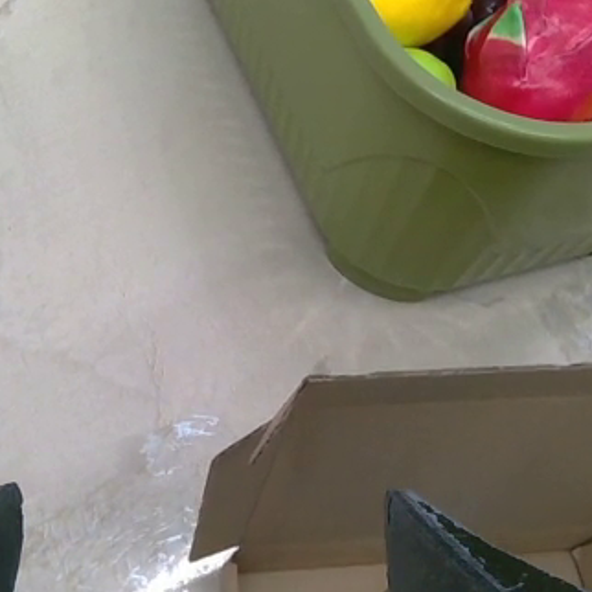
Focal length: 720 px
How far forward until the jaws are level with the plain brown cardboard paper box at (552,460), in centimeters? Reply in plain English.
Projected onto the approach axis, the distance from the fingertips to the plain brown cardboard paper box at (552,460) comes to 8.5 centimetres.

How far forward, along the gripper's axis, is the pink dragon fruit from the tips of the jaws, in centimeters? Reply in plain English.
For the fingertips to be even with the pink dragon fruit, the arm must advance 31.8 centimetres.

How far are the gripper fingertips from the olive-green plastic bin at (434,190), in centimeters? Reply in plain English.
Distance from the claw tips to the olive-green plastic bin is estimated at 23.9 centimetres.

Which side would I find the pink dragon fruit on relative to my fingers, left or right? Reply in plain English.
In the photo, the pink dragon fruit is found to the right of the gripper.

